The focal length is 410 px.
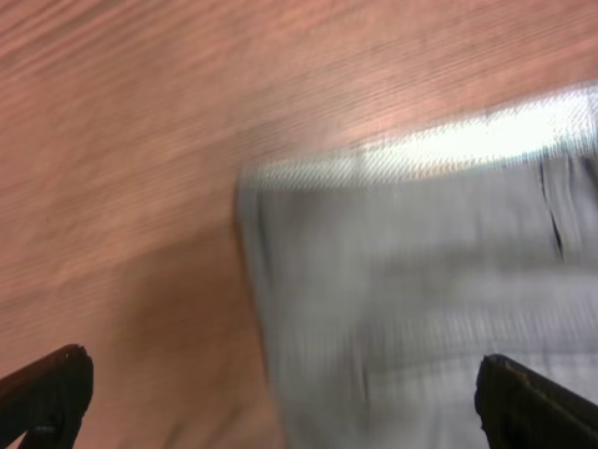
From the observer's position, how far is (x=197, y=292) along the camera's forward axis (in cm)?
21.1

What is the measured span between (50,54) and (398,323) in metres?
0.24

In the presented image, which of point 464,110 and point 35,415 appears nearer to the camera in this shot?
point 35,415

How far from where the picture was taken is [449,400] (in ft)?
0.67

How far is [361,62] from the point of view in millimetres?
211

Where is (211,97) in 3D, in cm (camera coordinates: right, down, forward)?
(-4.7, -6.7, 21.3)

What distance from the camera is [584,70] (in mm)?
207

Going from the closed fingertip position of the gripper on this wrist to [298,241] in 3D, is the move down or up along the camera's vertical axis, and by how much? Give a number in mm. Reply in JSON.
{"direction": "up", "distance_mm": 25}

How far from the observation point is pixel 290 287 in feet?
0.69

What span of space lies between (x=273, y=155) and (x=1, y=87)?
156 mm

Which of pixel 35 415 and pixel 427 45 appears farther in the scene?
pixel 427 45

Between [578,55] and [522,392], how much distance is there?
0.20 m

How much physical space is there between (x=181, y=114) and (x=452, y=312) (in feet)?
0.57

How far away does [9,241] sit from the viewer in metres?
0.21

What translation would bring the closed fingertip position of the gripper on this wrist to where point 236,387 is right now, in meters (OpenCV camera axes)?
(-0.029, 0.051, 0.114)

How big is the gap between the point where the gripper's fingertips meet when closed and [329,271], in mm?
116

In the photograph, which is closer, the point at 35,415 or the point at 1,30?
the point at 35,415

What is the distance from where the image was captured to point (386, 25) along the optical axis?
0.692 feet

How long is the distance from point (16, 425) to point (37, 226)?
17.7cm

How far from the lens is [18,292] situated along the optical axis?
0.704 ft

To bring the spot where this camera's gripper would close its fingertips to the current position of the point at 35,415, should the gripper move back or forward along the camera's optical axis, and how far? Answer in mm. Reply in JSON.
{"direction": "back", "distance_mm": 22}

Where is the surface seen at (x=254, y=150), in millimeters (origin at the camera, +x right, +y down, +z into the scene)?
(-23, -39, 212)

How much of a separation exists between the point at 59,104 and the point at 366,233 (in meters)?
0.18

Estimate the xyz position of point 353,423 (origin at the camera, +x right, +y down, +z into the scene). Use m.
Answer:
(0.028, 0.102, 0.207)

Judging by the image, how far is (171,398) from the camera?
21.0 cm
